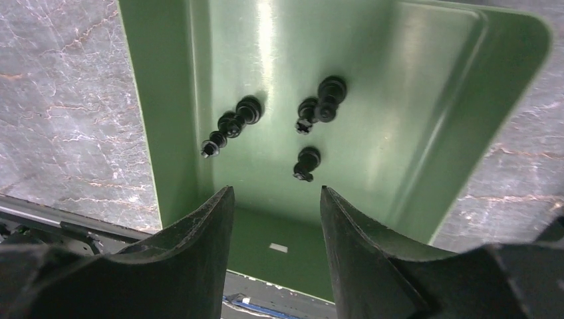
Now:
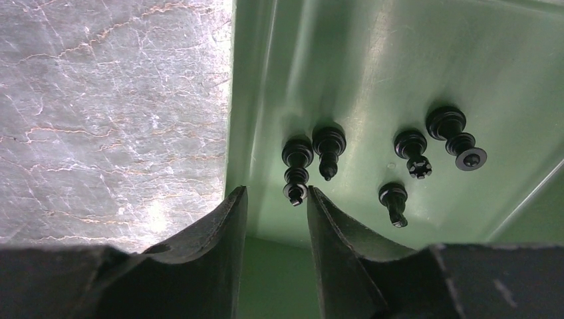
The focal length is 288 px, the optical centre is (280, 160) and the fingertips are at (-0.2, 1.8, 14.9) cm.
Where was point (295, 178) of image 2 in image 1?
[215, 137]
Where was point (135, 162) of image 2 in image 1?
[119, 132]
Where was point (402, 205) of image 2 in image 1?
[311, 164]
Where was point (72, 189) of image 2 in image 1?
[81, 156]
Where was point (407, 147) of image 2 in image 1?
[304, 112]
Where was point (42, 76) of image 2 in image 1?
[53, 65]
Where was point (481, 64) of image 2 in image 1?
[344, 40]
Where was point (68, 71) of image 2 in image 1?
[68, 61]
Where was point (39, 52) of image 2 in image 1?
[50, 48]
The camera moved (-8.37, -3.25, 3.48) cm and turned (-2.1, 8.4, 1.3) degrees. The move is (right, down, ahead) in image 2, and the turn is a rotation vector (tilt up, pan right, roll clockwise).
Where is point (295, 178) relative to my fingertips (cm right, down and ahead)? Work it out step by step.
In image 1: (215, 137)
Lens distortion: small
Without the rotation = (215, 137) rotated by (2.1, -8.4, -1.3) degrees = (168, 127)
Disparity in x = 168 - 295 = -127 px
Pixels from centre = 168 - 280 = -112 px
Depth = (focal length * move right - pixels from centre * move ahead) / disparity = (288 * (-8.37) - (-112) * 3.48) / (-127) = (-2410.56 - (-389.76)) / (-127) = -2020.8 / (-127) = 15.9 cm
Right of the camera = (x - centre x) * depth / focal length = (295 - 280) * 15.9 / 288 = 0.8 cm
Down from the camera = (y - centre y) * depth / focal length = (178 - 160) * 15.9 / 288 = 1.0 cm
From the fingertips = (right, down, depth) - fingertips = (0.8, 1.0, 15.9) - (-0.2, 1.8, 14.9) = (1.0, -0.8, 1.0) cm
Between the fingers? maybe
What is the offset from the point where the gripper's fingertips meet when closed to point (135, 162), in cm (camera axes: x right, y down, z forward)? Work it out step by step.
In image 1: (119, 132)
Lens distortion: small
Without the rotation = (119, 132) rotated by (2.1, -8.4, -1.3) degrees = (56, 122)
Disparity in x = 56 - 135 = -79 px
Pixels from centre = 56 - 280 = -224 px
Depth = (focal length * move right - pixels from centre * move ahead) / disparity = (288 * (-8.37) - (-224) * 3.48) / (-79) = (-2410.56 - (-779.52)) / (-79) = -1631.04 / (-79) = 20.6 cm
Right of the camera = (x - centre x) * depth / focal length = (135 - 280) * 20.6 / 288 = -10.4 cm
Down from the camera = (y - centre y) * depth / focal length = (162 - 160) * 20.6 / 288 = 0.1 cm
From the fingertips = (right, down, depth) - fingertips = (-10.4, 0.1, 20.6) - (-0.2, 1.8, 14.9) = (-10.2, -1.7, 5.7) cm
Between the fingers? no
